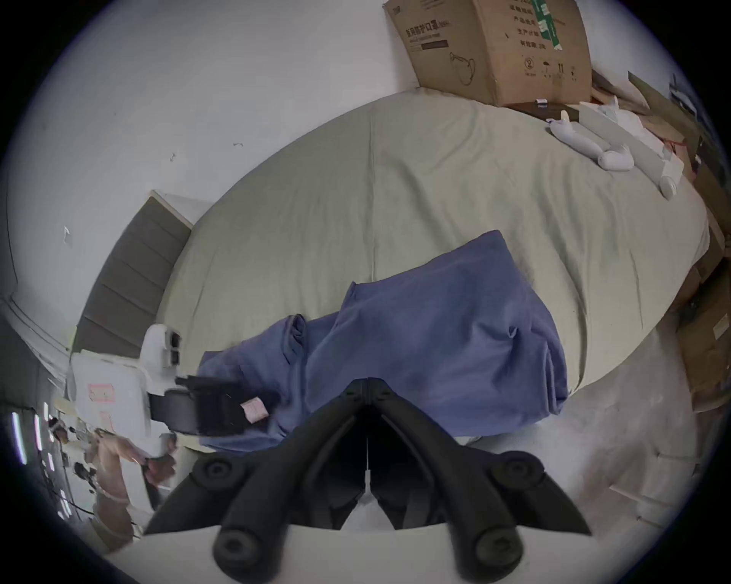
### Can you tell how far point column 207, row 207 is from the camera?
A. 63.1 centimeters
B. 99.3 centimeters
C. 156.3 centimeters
B

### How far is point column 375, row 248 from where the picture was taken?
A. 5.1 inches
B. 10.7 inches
B

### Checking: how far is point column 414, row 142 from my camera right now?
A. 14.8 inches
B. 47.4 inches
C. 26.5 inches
A

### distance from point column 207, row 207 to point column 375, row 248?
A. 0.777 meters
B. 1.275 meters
B

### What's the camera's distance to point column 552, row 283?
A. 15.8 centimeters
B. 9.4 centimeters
A

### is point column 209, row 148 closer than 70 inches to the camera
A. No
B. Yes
B

